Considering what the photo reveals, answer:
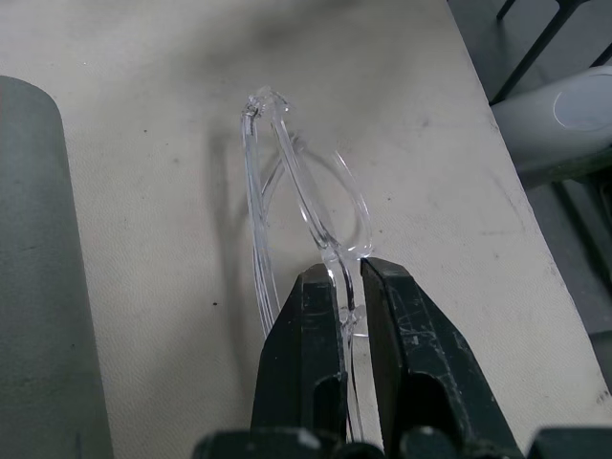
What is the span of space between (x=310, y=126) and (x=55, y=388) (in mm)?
112

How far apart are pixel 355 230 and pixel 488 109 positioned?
0.083 meters

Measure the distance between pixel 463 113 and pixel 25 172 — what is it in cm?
15.6

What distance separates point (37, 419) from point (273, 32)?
151mm

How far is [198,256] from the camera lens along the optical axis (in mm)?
121

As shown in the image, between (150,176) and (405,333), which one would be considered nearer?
(405,333)

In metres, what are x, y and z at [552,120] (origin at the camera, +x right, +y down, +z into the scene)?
(0.215, -0.096, 0.325)

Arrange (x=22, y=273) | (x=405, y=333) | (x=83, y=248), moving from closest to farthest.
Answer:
1. (x=405, y=333)
2. (x=22, y=273)
3. (x=83, y=248)

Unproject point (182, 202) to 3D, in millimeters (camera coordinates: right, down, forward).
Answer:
(-41, -10, 126)

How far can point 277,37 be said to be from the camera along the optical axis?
155 millimetres

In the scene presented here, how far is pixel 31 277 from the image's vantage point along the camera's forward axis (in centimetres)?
9.3

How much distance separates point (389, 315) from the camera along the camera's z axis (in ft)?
0.234

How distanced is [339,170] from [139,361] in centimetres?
9.0

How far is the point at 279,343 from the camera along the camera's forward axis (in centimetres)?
6.8

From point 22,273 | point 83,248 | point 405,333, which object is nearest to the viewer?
point 405,333

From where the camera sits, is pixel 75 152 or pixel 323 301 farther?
pixel 75 152

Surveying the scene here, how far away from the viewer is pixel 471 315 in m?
0.125

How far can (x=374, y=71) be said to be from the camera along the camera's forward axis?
0.515 ft

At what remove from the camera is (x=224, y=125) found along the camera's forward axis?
13.8 centimetres

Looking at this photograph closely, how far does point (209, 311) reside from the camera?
0.115 meters

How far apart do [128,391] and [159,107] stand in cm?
9.6

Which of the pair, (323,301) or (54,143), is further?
(54,143)

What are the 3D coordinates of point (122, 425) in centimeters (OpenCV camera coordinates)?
(-4.9, 5.2, 9.9)
